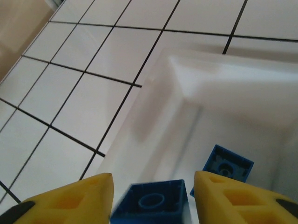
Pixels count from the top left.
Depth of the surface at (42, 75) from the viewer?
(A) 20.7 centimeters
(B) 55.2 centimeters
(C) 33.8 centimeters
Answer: C
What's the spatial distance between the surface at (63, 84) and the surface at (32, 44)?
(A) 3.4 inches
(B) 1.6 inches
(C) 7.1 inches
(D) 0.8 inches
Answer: C
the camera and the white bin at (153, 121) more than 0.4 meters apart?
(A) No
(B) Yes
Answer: A
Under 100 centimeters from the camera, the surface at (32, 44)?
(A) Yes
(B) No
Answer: A
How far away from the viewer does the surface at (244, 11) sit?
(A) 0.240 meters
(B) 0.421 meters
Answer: A
